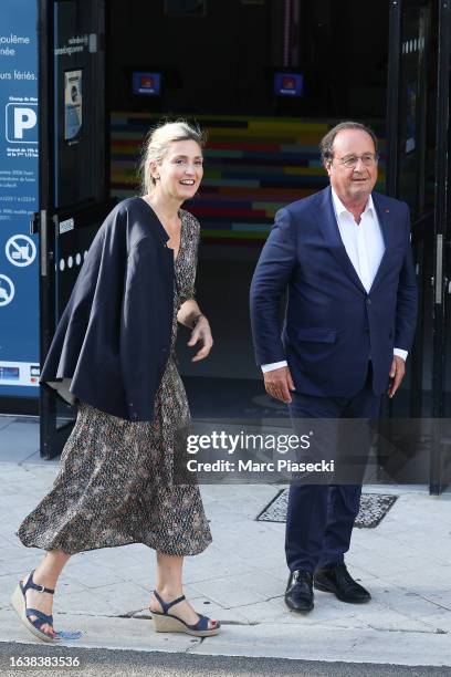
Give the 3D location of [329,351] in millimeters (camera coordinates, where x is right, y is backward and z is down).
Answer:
(393, -5398, 48)

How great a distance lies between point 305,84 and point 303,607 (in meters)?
14.4

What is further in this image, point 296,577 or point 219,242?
point 219,242

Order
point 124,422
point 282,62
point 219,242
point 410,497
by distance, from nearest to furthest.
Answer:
point 124,422 → point 410,497 → point 219,242 → point 282,62

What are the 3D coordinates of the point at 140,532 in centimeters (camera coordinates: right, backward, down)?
(-30, -516, 70)

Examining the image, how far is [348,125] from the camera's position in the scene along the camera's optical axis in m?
5.42

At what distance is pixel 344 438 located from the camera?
5.88m

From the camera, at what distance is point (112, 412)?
16.2 ft

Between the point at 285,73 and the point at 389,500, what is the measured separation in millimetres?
12868

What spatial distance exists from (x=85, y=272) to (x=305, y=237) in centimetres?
88

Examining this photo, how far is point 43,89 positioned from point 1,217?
46.4 inches

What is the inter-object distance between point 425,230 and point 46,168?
199cm

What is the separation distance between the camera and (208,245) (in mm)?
14523

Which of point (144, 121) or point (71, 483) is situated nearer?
point (71, 483)

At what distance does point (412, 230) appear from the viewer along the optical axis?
7199mm

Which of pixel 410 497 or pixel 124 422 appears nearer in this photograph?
pixel 124 422

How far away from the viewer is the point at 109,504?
507 centimetres

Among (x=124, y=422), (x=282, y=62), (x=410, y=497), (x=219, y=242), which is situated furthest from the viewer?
(x=282, y=62)

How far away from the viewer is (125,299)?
16.1ft

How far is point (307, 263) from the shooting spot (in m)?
5.38

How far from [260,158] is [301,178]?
50 cm

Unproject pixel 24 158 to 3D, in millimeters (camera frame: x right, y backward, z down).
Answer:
(-1122, -8031, -1004)

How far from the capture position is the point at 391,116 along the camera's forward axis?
6.86 metres
